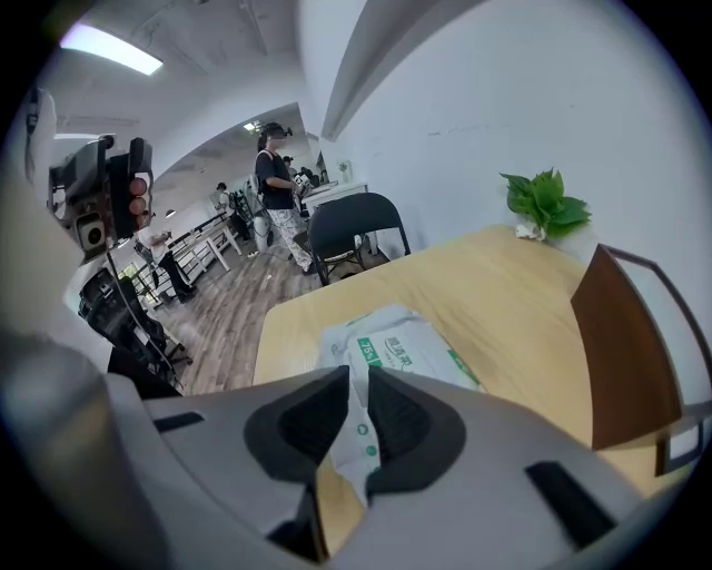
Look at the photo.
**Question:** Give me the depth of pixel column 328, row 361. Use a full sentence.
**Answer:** Seen from the camera, pixel column 328, row 361 lies at a depth of 15.9 centimeters.

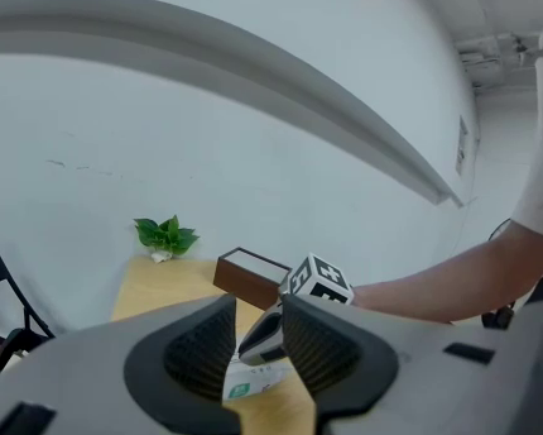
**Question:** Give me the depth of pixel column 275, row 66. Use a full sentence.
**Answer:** Seen from the camera, pixel column 275, row 66 lies at a depth of 56.3 centimeters.

